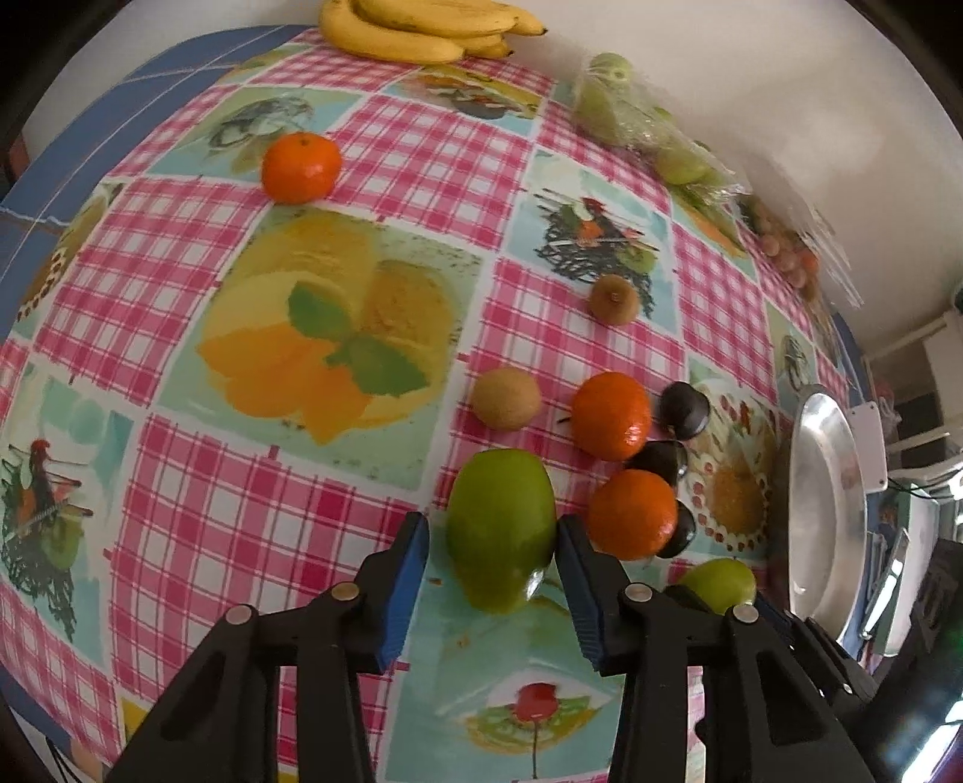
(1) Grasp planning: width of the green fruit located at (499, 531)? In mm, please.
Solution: 34mm
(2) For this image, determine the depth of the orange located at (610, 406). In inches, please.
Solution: 5.2in
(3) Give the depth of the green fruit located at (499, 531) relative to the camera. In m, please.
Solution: 0.103m
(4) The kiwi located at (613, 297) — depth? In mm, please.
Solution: 157mm
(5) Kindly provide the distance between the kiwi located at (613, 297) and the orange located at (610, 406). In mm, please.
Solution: 59mm
